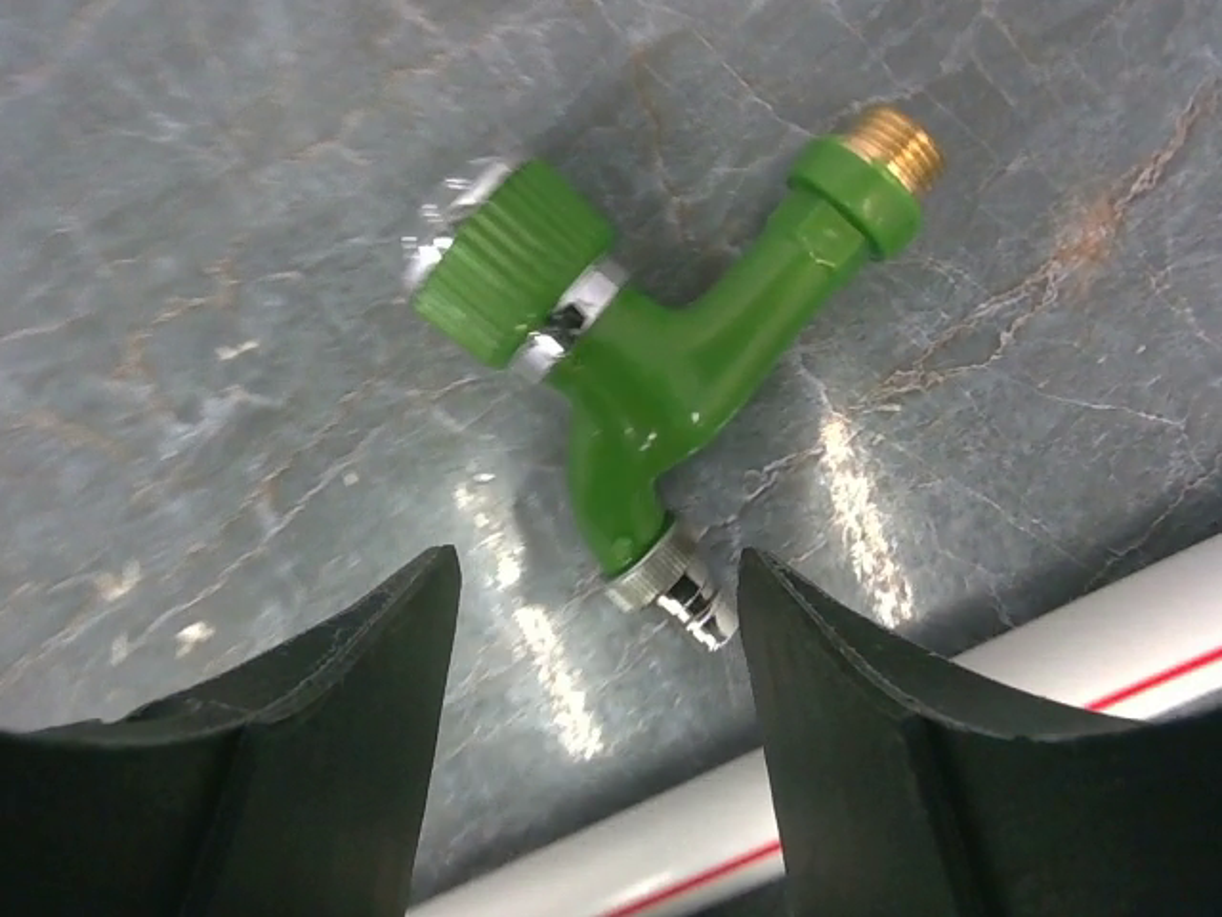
Input: What distance is there between the white pipe at (1135, 648) and the green silver-capped faucet at (510, 272)?
Output: about 14.0 centimeters
Input: What is the longest measurement of the threaded fitting at (884, 134)?
Output: about 1.8 centimeters
